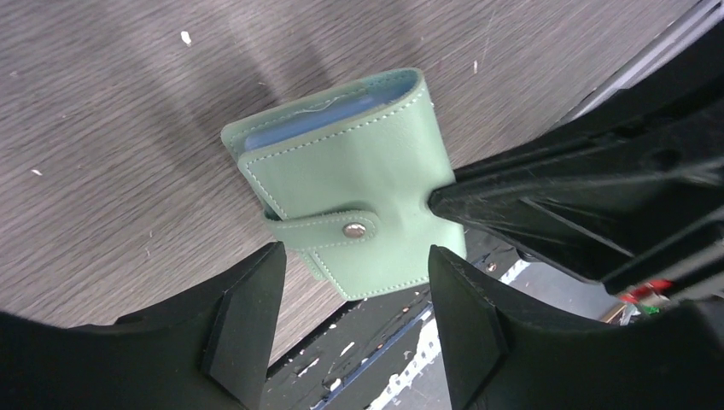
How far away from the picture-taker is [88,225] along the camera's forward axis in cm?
16.1

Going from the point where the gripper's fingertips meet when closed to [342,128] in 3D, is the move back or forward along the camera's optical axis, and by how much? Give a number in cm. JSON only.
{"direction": "back", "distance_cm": 2.2}

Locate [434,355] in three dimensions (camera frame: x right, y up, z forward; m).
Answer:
(0.070, -0.144, 0.354)

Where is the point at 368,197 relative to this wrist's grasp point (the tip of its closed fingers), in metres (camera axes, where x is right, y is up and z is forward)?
(0.006, 0.022, 0.000)

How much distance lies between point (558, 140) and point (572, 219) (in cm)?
3.2

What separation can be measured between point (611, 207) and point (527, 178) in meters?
0.036

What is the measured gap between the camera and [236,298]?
0.091 m

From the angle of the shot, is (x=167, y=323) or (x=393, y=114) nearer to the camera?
(x=167, y=323)

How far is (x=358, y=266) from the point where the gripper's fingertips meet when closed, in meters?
0.035

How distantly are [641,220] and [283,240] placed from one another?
14.7 cm

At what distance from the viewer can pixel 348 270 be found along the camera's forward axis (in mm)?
185

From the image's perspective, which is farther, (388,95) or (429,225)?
(429,225)

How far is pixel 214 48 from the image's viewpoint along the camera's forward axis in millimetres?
165

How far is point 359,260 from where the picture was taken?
180 mm

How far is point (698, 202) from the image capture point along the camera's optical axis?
122 millimetres

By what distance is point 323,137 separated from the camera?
0.429 ft

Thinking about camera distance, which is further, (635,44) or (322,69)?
(635,44)

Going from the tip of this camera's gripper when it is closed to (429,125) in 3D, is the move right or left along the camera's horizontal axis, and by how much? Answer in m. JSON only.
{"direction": "right", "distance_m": 0.027}

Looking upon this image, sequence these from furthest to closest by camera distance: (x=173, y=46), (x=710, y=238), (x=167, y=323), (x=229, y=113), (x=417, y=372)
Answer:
(x=417, y=372), (x=229, y=113), (x=173, y=46), (x=710, y=238), (x=167, y=323)

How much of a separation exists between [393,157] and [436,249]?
3.7cm

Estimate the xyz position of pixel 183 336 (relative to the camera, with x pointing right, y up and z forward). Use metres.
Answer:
(-0.031, -0.023, 0.064)

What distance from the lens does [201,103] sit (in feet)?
0.557

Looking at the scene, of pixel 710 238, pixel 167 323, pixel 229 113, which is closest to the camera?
pixel 167 323

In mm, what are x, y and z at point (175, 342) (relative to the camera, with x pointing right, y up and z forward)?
(-31, -23, 61)

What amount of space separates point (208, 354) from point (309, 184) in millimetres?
83

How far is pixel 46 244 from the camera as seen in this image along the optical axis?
0.155 m

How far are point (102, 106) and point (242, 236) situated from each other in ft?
0.291
